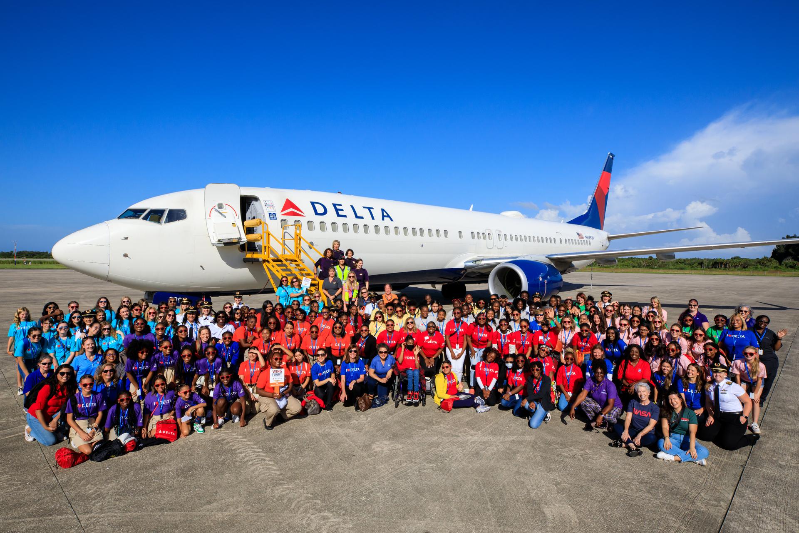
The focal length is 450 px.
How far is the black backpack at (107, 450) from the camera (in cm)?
485.5
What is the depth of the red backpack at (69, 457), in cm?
458.6
